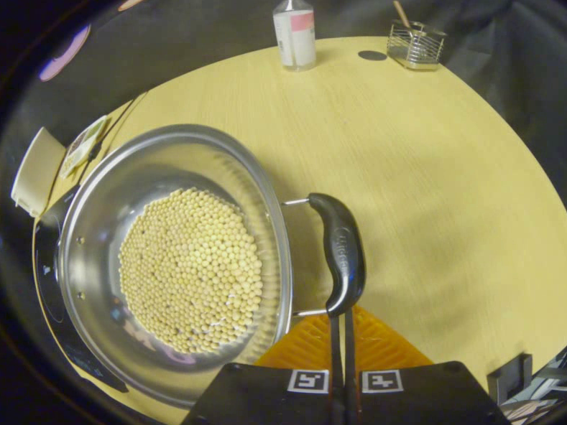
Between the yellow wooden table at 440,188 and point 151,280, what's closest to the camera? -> the yellow wooden table at 440,188
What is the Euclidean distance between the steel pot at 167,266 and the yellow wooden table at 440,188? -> 312 millimeters
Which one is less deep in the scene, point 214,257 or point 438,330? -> point 438,330
